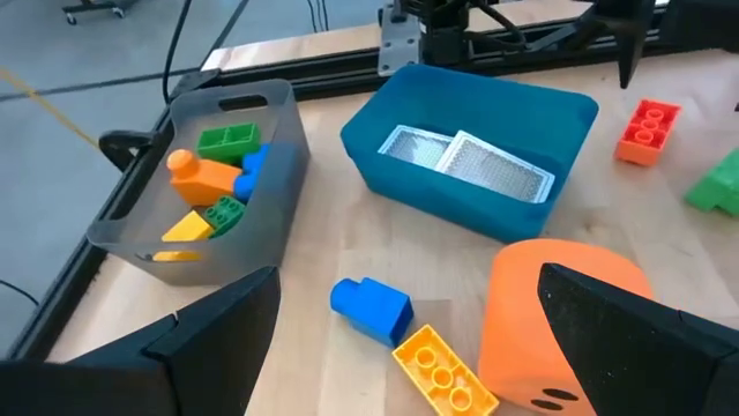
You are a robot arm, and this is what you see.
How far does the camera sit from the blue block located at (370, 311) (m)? 0.261 m
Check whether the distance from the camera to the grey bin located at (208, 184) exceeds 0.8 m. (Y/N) N
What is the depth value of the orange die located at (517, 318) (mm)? 192 mm
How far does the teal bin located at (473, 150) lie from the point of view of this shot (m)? 0.323 m
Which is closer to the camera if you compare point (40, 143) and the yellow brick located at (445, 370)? The yellow brick located at (445, 370)
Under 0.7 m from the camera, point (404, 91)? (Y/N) Y
